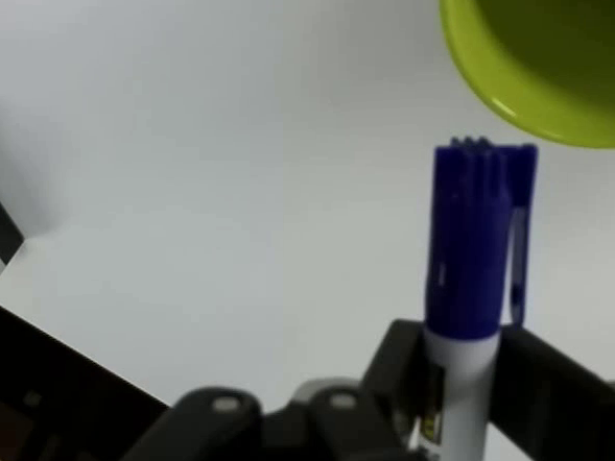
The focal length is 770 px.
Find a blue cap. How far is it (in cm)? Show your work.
Pixel: (480, 171)
Edge pixels: (470, 339), (487, 141)
Size in the image = sqrt((487 - 470)^2 + (339 - 141)^2) = 199 px
Physical size ≈ 3.8 cm
Depth = focal length * physical size / size in the image = 770 * 3.8 / 199 = 14.7 cm
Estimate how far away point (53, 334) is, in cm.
51.8
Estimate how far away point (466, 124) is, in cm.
32.2
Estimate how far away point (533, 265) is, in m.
0.370
